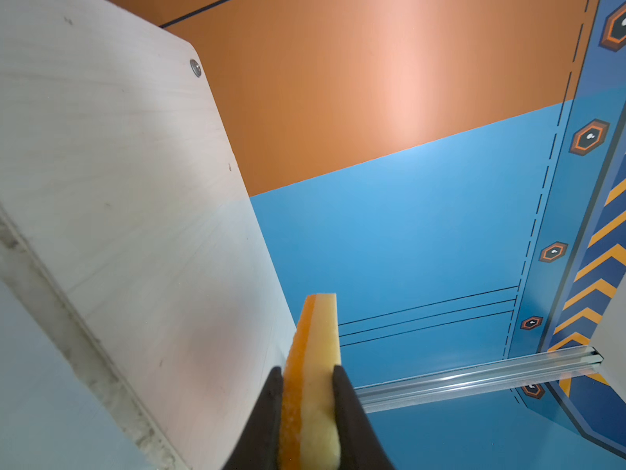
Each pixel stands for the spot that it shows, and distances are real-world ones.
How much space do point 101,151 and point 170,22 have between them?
24.4 centimetres

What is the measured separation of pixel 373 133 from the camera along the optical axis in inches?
13.32

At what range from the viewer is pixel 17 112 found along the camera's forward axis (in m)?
0.079

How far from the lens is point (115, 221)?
4.18 inches

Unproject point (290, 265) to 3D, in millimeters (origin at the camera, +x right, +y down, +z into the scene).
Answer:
(-40, 49, 454)

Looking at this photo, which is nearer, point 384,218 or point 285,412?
point 285,412

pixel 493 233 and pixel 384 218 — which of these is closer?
pixel 384 218

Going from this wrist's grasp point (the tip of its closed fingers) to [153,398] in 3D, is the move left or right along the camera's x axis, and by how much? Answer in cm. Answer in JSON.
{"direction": "left", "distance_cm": 6.2}

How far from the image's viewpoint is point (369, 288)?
50.6cm

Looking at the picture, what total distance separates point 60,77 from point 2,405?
0.350 metres

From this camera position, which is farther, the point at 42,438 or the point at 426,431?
the point at 426,431

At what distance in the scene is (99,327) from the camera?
0.089 m

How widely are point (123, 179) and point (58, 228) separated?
0.128 ft

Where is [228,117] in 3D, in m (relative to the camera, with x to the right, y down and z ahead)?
(-0.105, -0.136, 0.321)

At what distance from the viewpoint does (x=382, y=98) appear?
316 mm

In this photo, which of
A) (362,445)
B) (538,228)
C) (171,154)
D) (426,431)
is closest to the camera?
(362,445)

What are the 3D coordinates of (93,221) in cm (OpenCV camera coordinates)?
(-8.2, -0.5, 9.6)

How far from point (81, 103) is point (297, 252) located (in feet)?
1.153

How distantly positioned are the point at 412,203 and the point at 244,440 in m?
0.394

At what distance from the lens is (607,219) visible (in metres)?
0.444

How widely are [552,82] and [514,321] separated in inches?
18.27

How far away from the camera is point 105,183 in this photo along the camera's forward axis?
0.105 meters

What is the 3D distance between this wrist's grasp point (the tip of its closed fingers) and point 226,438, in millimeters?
87

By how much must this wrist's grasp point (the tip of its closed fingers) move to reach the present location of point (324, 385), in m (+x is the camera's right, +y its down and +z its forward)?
(0.006, 0.001, -0.002)

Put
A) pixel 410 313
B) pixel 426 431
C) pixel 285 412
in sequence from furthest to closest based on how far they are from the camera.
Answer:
pixel 426 431, pixel 410 313, pixel 285 412

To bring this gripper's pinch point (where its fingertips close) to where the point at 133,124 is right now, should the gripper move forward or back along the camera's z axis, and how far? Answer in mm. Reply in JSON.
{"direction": "forward", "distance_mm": 33}

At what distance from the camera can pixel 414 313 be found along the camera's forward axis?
0.556m
